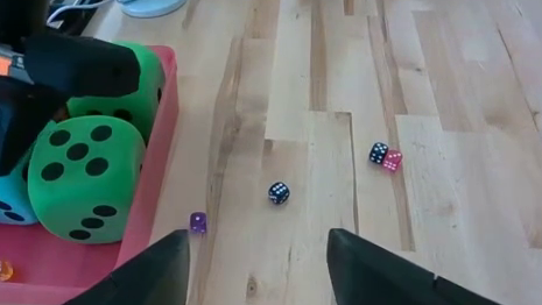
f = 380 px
Is it accurate to tell a viewer of this photo that the black die at [378, 151] sits on the left side of the small purple die at [198, 222]?
no

Going straight to the small purple die at [198, 222] from the bright green die at [84, 179], does the wrist move toward the image's right or left side?
right

When passing the dark blue die at [279, 192] over to the black die at [378, 151], does the object travel leftward in the photo?
no

If a divider were set up midway between the bright green die at [84, 179] and the dark blue die at [279, 192], which compartment would the bright green die at [84, 179] end up in, from the camera's view: left or right?
left

